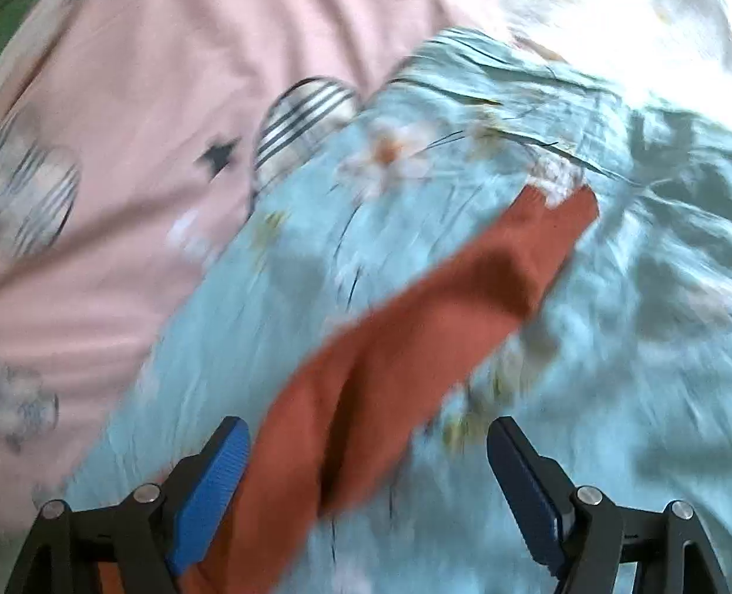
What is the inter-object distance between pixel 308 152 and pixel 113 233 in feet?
0.794

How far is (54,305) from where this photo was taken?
0.332 m

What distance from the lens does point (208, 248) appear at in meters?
0.391

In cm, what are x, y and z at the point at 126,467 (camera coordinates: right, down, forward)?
(-32.4, 22.2, 36.7)

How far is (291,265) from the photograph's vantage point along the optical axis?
11.99 inches

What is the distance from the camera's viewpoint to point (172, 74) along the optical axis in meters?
0.294

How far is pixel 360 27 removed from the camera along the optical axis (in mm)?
334

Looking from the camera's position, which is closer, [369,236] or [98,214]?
[369,236]

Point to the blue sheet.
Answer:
(664, 289)

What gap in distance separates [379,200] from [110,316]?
35.5cm

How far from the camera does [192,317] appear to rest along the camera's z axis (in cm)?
37.1

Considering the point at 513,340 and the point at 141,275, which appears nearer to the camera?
the point at 513,340

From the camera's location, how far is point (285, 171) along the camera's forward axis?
1.202ft

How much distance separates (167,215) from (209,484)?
36.5 centimetres

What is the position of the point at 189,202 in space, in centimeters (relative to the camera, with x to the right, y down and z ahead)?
(-19.5, -10.8, 36.0)

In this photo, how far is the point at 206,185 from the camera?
0.360 metres

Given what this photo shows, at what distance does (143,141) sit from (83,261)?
0.160m

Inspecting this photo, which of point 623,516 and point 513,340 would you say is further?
point 513,340
